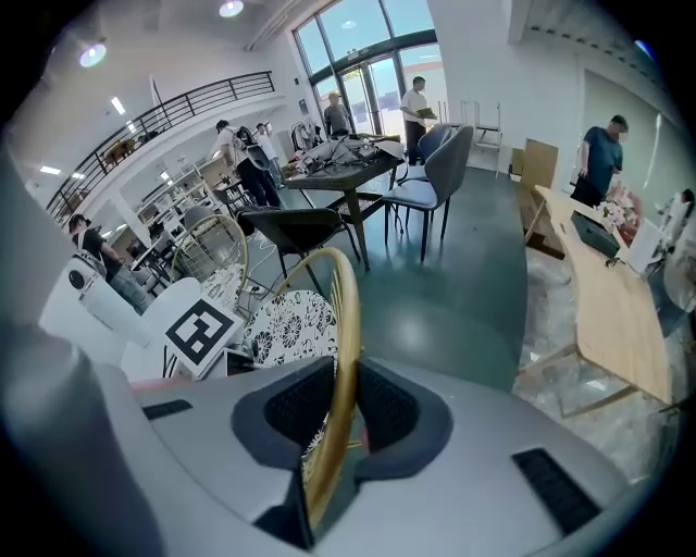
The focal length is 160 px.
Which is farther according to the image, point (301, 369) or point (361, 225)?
point (361, 225)

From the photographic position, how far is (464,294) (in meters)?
0.850

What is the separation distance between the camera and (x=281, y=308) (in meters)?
0.439

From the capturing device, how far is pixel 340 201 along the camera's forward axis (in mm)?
1277

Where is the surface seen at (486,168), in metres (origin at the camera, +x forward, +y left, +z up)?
(2.048, -2.434, 1.903)

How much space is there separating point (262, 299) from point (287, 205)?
2158mm

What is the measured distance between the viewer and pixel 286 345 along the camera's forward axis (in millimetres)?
373

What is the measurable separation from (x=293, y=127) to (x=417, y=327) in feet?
19.779

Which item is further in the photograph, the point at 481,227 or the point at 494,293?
the point at 481,227

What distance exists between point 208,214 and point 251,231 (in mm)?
1783

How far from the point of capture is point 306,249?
0.856 metres

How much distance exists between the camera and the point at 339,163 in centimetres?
93.5

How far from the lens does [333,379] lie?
3.85 inches

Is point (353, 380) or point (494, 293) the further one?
point (494, 293)

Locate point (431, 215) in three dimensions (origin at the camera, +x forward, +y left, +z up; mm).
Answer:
(1399, -785, 571)

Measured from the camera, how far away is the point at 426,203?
2.659ft

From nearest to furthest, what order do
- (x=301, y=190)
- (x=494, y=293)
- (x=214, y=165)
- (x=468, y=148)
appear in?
1. (x=468, y=148)
2. (x=494, y=293)
3. (x=301, y=190)
4. (x=214, y=165)

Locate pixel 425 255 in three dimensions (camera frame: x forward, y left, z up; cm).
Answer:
(112.9, -57.0, 15.7)

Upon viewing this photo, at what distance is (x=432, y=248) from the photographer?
1158 mm

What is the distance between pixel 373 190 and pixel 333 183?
64.9 centimetres

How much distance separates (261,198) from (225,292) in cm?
270.1

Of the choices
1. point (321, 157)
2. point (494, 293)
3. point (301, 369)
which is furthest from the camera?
point (321, 157)

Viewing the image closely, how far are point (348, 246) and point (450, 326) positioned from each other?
989 millimetres
